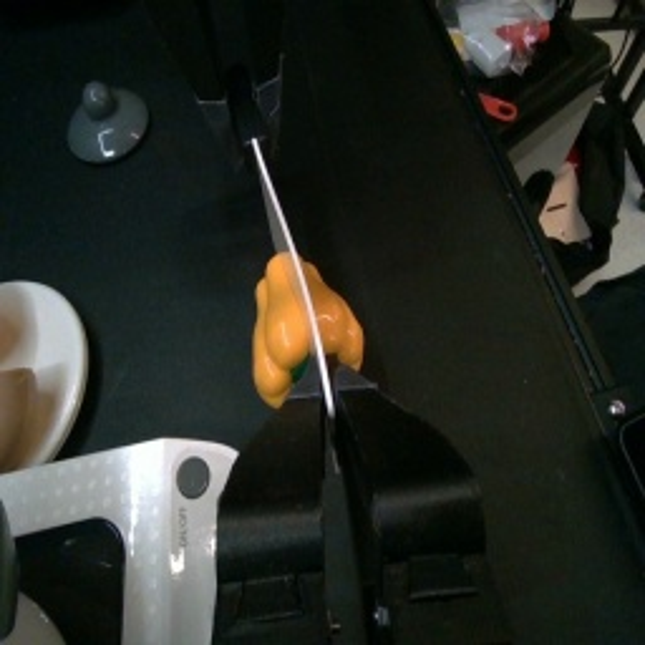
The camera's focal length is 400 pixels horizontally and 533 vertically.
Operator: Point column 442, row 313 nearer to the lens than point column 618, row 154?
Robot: yes
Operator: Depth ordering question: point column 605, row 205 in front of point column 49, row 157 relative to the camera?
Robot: no
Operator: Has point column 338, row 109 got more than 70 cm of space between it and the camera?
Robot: no
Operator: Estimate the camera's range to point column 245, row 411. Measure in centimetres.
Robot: 20.8 cm
